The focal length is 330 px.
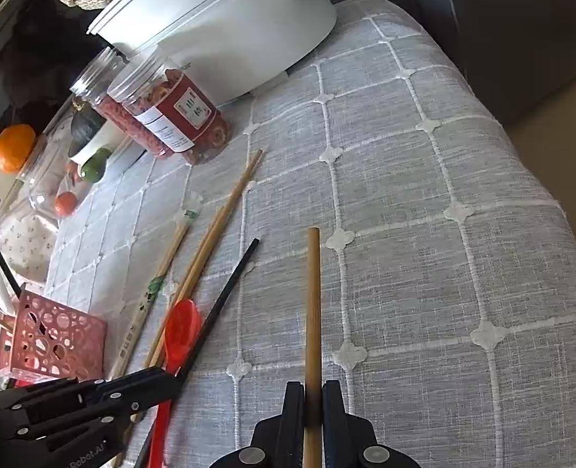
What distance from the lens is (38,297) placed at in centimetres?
22.7

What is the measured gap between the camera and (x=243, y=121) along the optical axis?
1.014 feet

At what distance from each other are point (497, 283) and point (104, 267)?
36.3 centimetres

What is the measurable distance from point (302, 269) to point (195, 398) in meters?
0.111

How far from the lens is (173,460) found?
0.177 m

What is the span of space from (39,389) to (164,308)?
12.0 cm

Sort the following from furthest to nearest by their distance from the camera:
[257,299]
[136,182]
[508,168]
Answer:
[136,182] > [257,299] > [508,168]

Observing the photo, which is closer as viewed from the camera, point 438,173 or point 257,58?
point 438,173

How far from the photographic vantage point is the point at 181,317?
0.219 meters

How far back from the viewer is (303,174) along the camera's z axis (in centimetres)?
23.6

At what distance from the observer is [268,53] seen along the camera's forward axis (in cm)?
28.4

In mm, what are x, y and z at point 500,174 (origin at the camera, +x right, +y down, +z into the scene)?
(121, -41, 162)

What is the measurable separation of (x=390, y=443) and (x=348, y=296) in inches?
3.17

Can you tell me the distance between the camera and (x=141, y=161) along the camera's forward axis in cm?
39.7

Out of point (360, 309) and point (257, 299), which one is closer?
point (360, 309)

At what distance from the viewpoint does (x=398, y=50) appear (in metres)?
0.257

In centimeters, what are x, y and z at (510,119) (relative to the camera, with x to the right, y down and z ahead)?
(38.3, -23.1, 47.0)

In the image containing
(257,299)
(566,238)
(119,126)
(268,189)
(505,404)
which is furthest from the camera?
(119,126)

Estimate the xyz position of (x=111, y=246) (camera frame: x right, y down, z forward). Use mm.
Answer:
(-202, 4, 340)

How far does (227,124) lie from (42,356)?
271mm

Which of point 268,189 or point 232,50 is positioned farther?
point 232,50

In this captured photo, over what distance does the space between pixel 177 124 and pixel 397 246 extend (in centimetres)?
20.9

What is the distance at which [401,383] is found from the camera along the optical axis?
0.452 ft
